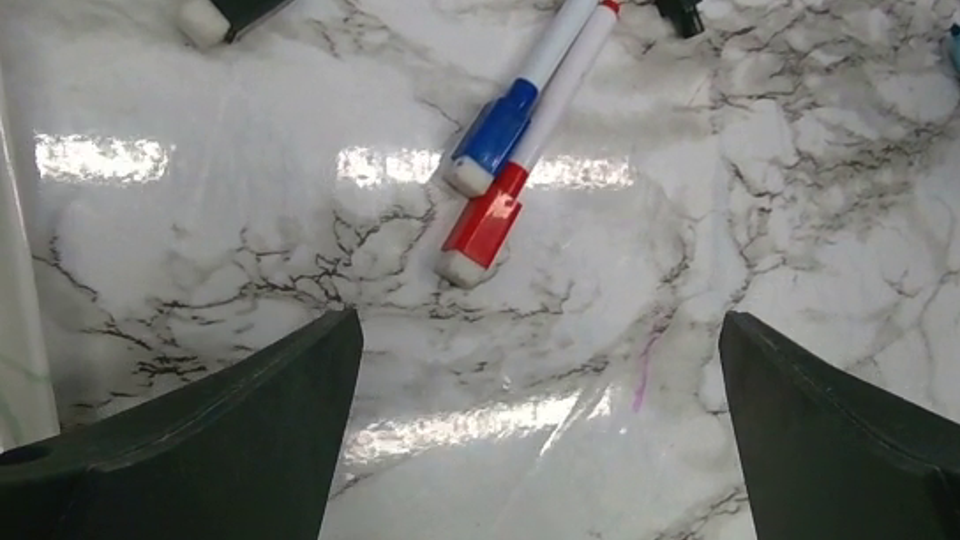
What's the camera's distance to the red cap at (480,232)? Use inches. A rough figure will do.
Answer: ~8 in
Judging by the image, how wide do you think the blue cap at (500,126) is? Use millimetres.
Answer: ~14 mm
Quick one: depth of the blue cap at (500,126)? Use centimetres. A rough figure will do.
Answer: ~21 cm
